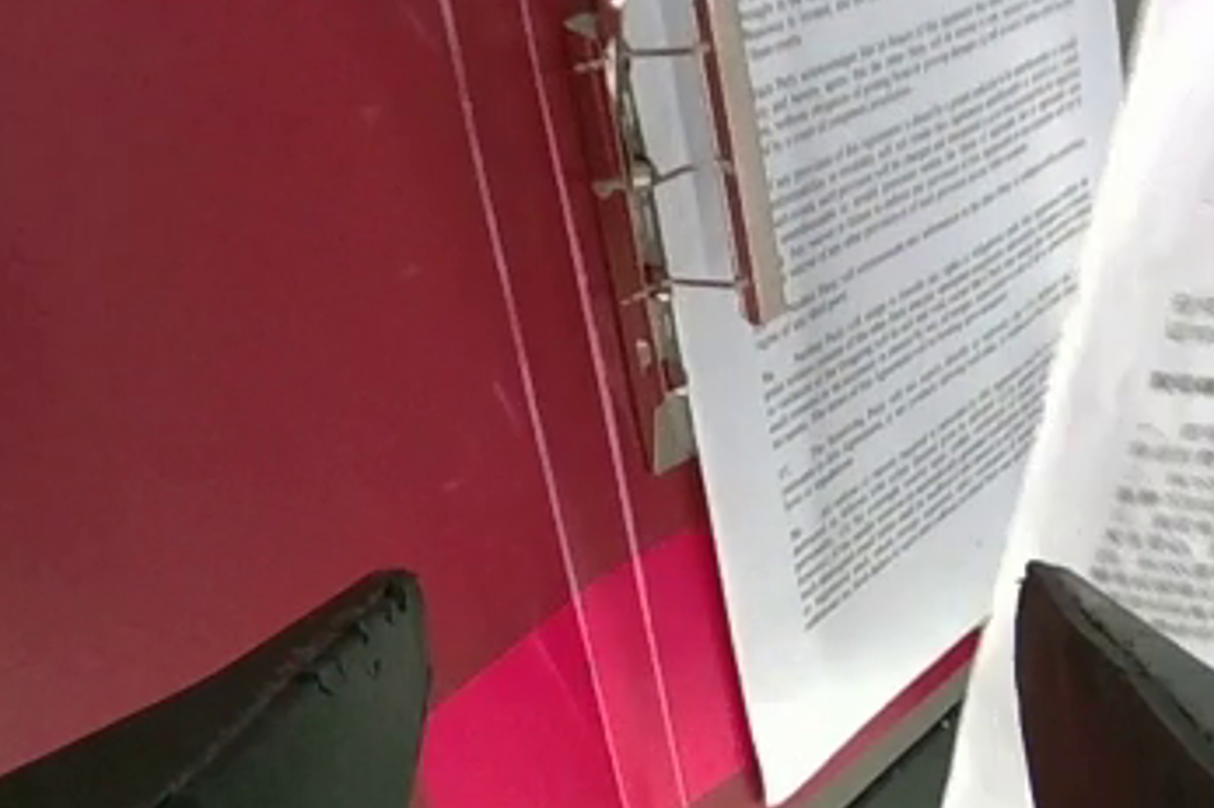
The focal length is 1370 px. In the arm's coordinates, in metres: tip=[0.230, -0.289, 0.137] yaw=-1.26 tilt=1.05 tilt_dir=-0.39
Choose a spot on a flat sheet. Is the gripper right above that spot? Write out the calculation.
Flat sheet: at (918, 75)
Going straight down, the gripper lands at: (208, 475)
Error right in the picture ≈ 0.196 m
Error up in the picture ≈ 0.079 m
Picture right, in the arm's axes = (cos(yaw), sin(yaw)) = (cos(-1.26), sin(-1.26)) = (0.306, -0.952)
Picture up, in the arm's axes = (-sin(yaw), cos(yaw)) = (0.952, 0.306)
Move = error right × picture right + error up × picture up = 0.196 × (0.306, -0.952) + 0.079 × (0.952, 0.306) = (0.135, -0.162) m
Target = tip + move = (0.230, -0.289) + (0.135, -0.162) = (0.365, -0.451) m
Distance to move = √(0.135² + (-0.162)²) = 0.211 m
Lined up (within 0.02 m)? 0.211 ≥ 0.02, so no
